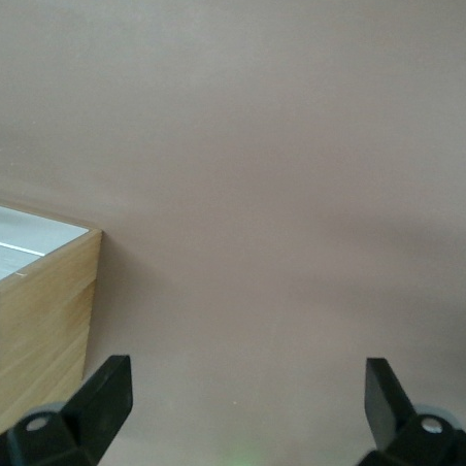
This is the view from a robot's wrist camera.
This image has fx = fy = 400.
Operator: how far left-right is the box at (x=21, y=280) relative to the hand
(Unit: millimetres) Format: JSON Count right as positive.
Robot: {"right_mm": -238}
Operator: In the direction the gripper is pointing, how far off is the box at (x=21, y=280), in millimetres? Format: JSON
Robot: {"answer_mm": 222}
